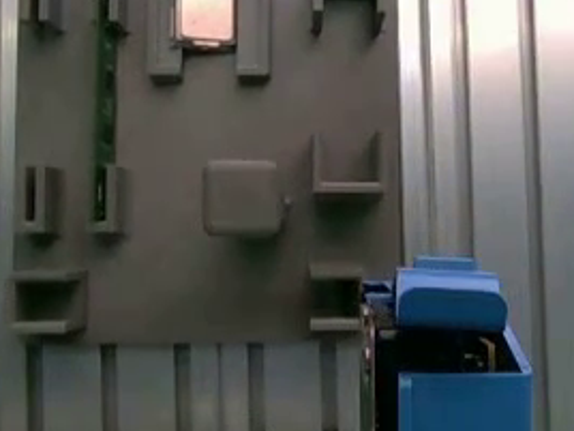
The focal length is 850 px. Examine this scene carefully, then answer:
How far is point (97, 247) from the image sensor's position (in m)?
0.466

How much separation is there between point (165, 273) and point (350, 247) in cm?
10.0

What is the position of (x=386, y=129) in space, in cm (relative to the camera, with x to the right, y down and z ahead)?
(5.5, -4.7, 46.6)

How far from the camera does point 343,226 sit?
46.4 cm

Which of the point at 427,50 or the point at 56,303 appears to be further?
the point at 427,50

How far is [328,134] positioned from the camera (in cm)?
46.6

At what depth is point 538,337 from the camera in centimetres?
46.5

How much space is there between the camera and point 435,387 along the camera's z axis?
0.404 feet

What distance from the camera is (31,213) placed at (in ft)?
1.482

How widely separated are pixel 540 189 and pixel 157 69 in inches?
8.69

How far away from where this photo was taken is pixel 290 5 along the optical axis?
18.48 inches

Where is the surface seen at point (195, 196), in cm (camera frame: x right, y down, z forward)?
(-4.8, -1.1, 46.7)

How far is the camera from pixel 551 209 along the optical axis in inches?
18.40

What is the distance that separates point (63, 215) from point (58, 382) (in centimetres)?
9.0

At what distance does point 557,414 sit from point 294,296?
0.162 m

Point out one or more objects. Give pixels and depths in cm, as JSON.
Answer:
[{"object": "blue rails", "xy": [459, 427], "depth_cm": 12.3}]
